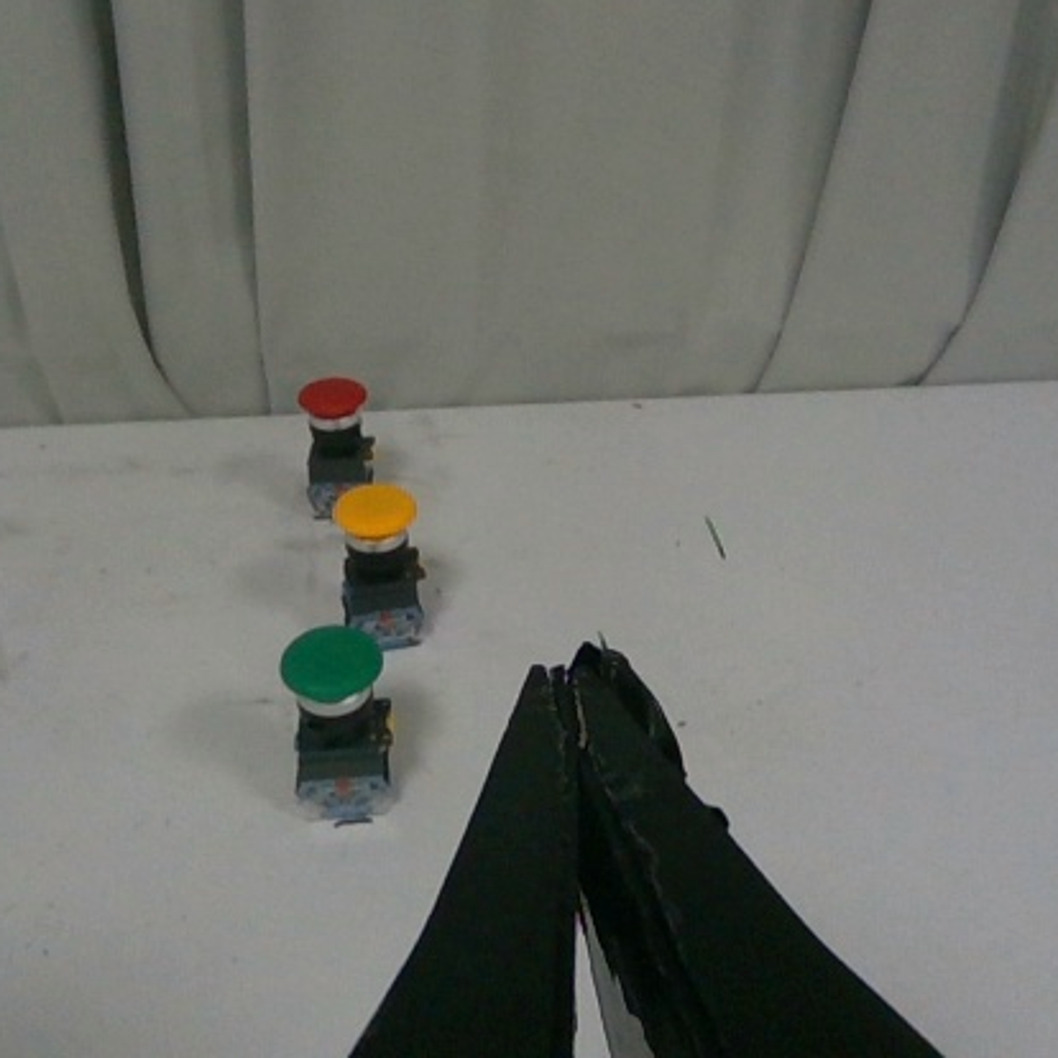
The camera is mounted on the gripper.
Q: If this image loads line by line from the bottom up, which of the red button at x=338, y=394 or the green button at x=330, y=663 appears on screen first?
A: The green button.
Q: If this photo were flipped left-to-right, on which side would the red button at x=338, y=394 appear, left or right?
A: Right.
